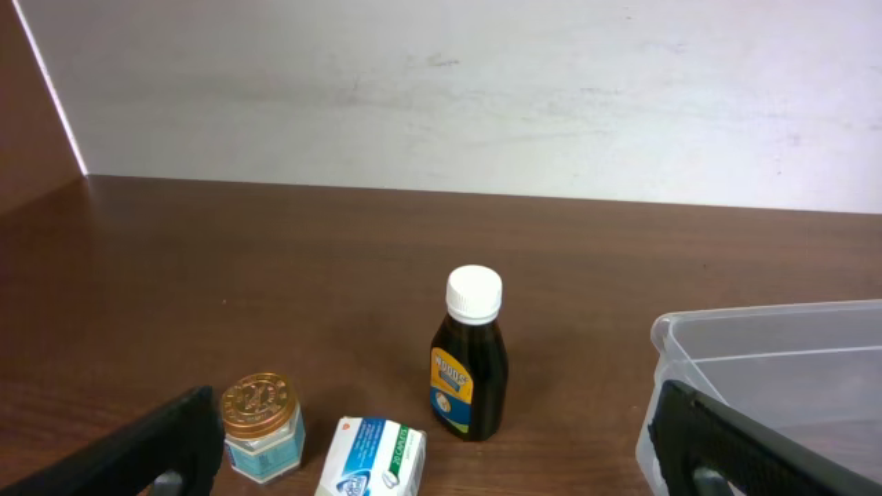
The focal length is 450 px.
| TCP approach offset of the small jar | 10.9 cm |
| L/R of the small jar w.r.t. gripper | left |
